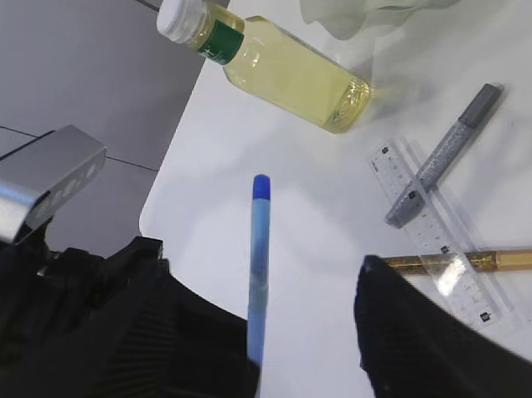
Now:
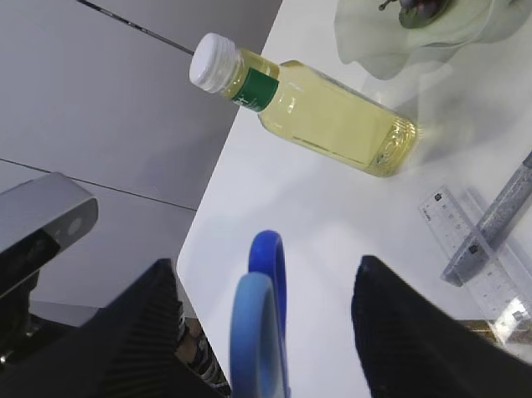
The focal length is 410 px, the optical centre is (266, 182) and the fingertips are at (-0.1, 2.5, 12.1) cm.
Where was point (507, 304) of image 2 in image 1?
[436, 240]
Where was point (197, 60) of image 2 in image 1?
[164, 10]
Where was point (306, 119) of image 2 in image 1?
[269, 75]
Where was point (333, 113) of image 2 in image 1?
[295, 69]
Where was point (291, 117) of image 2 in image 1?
[255, 72]
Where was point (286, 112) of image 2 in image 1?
[250, 66]
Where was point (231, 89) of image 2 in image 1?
[198, 41]
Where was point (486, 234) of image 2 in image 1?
[423, 182]
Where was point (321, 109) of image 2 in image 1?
[283, 64]
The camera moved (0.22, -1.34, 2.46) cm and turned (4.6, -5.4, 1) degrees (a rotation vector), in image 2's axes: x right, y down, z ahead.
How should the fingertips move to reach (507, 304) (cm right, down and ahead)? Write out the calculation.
Match in image 1: (436, 240)
Lens distortion: small
With the camera's turn undone = (436, 240) rotated by (-4.6, 5.4, -1) degrees = (488, 274)
Shift in y = 274 - 304 = -30 px
Pixels from centre = 274 - 182 = 92 px
Depth = (focal length · move down - pixels from centre · move ahead) / shift = (410 · (-1.34) - 92 · 2.46) / (-30) = (-549.4 - 226.32) / (-30) = -775.72 / (-30) = 25.9 cm
Right of the camera ≈ 15.1 cm
Down from the camera ≈ 7.6 cm
Offset = (right, down, depth) - fingertips = (15.1, 7.6, 25.9) - (-0.1, 2.5, 12.1) = (15.2, 5.1, 13.8) cm
Between the fingers? no
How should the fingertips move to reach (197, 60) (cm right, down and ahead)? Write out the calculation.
Match in image 1: (164, 10)
Lens distortion: small
With the camera's turn undone = (164, 10) rotated by (-4.6, 5.4, -1) degrees = (204, 52)
Shift in y = 52 - 60 = -8 px, too small to triangulate
Depth by eye ≈ 31.0 cm
Right of the camera = (x - centre x) · depth / focal length = (197 - 266) · 31.0 / 410 = -5.2 cm
Down from the camera = (y - centre y) · depth / focal length = (60 - 182) · 31.0 / 410 = -9.2 cm
Offset = (right, down, depth) - fingertips = (-5.2, -9.2, 31.0) - (-0.1, 2.5, 12.1) = (-5.1, -11.7, 18.9) cm
Between the fingers? no
